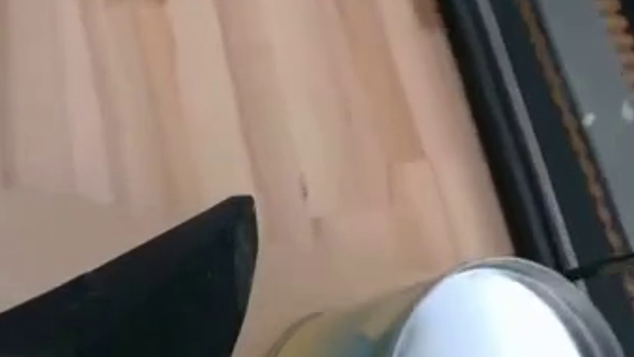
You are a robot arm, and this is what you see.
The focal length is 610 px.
Per the wrist feed, pointing the jaws at the white-topped can at (489, 354) needs a move down.
Along the tool axis, the white-topped can at (489, 354) sits beyond the tool tip by 17 millimetres.
The side offset from the fingertips to the white-topped can at (489, 354) works out to 8 millimetres to the right.
